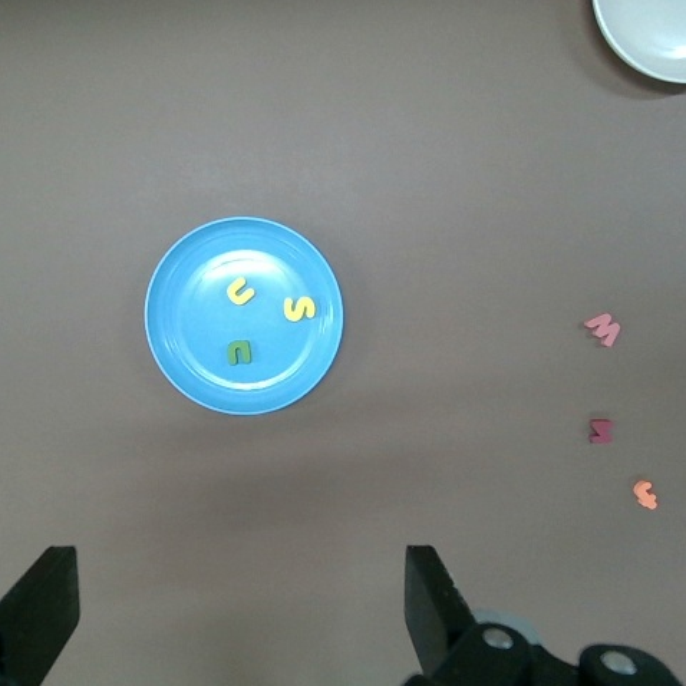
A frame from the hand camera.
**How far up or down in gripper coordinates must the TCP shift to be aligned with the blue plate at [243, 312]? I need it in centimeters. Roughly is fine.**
6 up

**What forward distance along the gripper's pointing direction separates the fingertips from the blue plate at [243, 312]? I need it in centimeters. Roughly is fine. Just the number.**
41

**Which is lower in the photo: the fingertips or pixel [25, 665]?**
Pixel [25, 665]

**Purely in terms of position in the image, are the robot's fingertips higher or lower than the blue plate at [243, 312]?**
Lower

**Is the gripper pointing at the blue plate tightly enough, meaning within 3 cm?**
Nope

